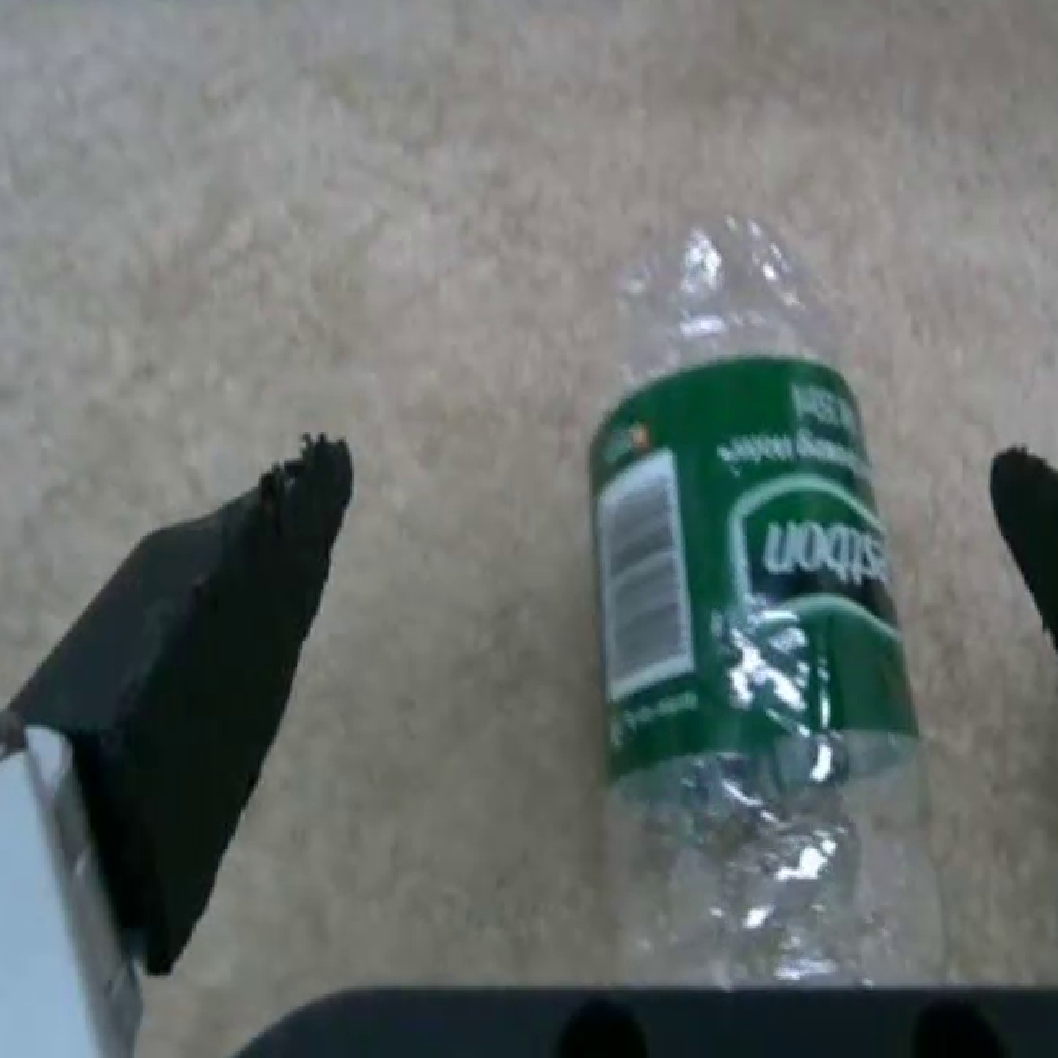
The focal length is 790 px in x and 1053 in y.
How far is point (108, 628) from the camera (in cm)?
7.9
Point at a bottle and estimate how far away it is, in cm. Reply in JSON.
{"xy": [765, 827], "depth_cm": 13.2}
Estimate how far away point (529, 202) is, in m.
0.253
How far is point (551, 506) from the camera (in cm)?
20.9
